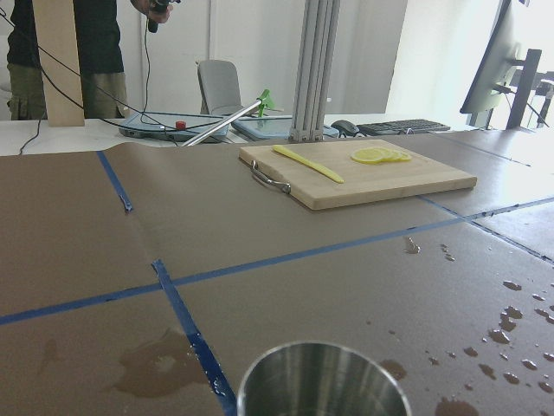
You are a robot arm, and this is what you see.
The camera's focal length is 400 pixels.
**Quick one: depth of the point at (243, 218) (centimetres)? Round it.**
Approximately 48 cm.

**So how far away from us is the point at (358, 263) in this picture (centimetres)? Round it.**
I'd say 41 cm.

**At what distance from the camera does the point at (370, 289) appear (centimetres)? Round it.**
It's 37 cm away.

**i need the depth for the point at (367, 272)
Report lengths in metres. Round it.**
That's 0.40 m.

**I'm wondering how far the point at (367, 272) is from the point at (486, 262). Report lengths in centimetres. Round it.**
About 15 cm.

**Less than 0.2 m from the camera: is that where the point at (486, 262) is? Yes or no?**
no

